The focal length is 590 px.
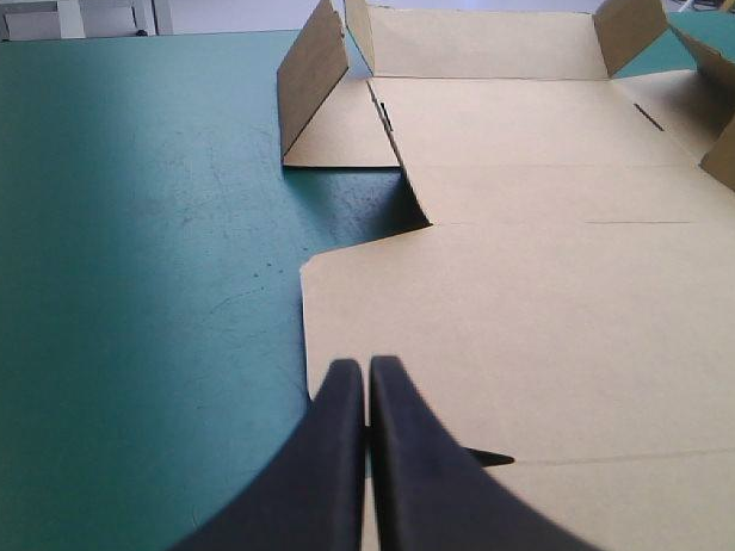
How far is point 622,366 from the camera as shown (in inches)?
13.98

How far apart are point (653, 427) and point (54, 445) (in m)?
0.31

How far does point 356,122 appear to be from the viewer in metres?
0.57

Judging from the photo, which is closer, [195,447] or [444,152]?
[195,447]

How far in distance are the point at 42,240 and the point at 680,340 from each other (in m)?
0.42

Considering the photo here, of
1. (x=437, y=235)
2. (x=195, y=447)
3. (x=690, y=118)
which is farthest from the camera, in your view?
(x=690, y=118)

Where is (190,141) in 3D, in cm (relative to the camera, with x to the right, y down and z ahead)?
(-15.6, -11.9, 51.6)

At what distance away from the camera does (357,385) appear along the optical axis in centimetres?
10.4

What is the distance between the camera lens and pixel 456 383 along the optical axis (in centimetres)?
33.7

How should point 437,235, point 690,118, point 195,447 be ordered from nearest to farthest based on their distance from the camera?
point 195,447 < point 437,235 < point 690,118

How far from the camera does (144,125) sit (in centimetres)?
53.0

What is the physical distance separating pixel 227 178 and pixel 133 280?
132mm

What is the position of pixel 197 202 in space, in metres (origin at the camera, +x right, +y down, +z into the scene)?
(-0.130, -0.056, 0.450)

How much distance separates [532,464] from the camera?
302 mm

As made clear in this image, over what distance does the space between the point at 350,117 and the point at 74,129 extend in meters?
0.25

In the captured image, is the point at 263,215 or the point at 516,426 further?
the point at 263,215

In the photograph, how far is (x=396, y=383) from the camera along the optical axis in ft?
0.34

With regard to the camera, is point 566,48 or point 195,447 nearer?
point 195,447

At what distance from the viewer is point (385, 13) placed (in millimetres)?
666

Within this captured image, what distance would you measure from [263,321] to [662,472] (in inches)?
9.04

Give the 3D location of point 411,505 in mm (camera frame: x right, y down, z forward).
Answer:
(5, 27, 70)

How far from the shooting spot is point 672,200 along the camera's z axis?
495 millimetres
